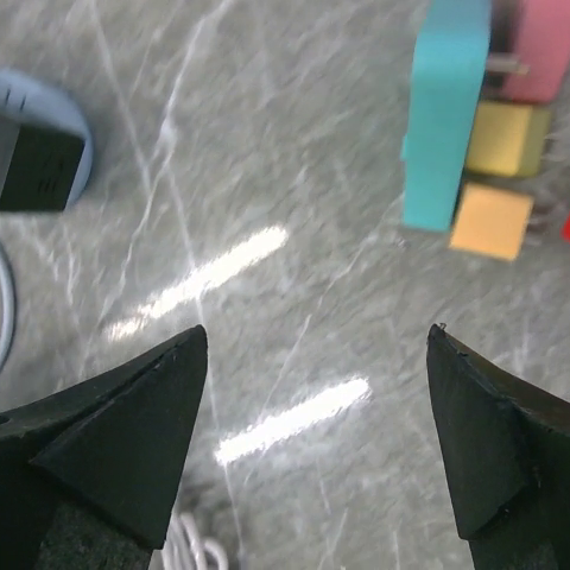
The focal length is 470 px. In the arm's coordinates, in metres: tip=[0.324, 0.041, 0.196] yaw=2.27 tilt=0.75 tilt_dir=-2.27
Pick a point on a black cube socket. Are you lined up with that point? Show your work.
Black cube socket: pixel (6, 160)
Where the gripper would land if lowered straight down: (367, 273)
Offset right in the picture ~ -0.199 m
Offset up in the picture ~ 0.072 m
Picture right, in the arm's axes = (cos(yaw), sin(yaw)) = (cos(2.27), sin(2.27)) = (-0.644, 0.765)
Picture up, in the arm's axes = (-sin(yaw), cos(yaw)) = (-0.765, -0.644)
Move = offset right * picture right + offset up * picture up = -0.199 * (-0.644, 0.765) + 0.072 * (-0.765, -0.644) = (0.073, -0.199) m
New position = tip + move = (0.324, 0.041) + (0.073, -0.199) = (0.397, -0.158) m
Length of the move = sqrt(0.073**2 + (-0.199)**2) = 0.212 m
Lined up (within 0.02 m)? 0.212 >= 0.02, so no
